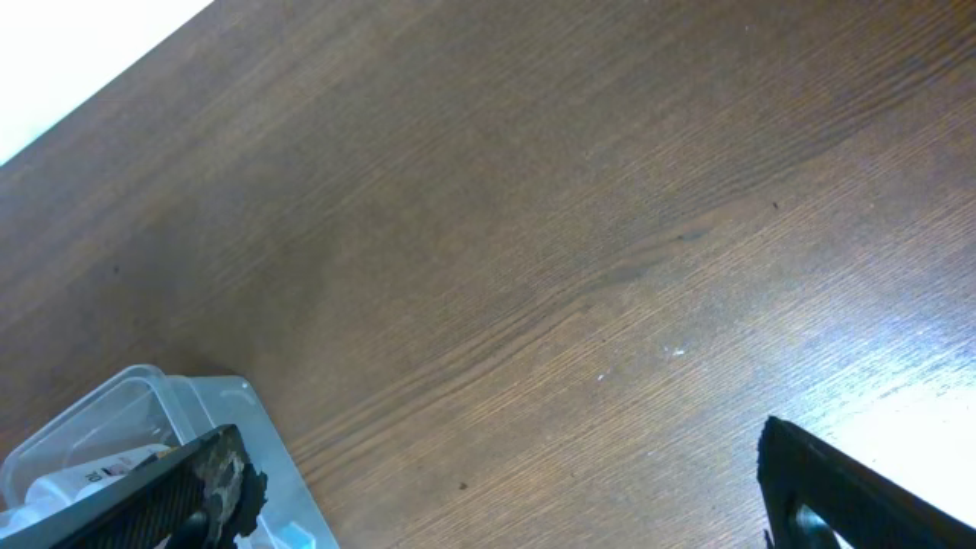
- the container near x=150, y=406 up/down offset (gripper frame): down 14.5 centimetres
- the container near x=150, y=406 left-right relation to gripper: left
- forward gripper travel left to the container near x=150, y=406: 18.6 centimetres
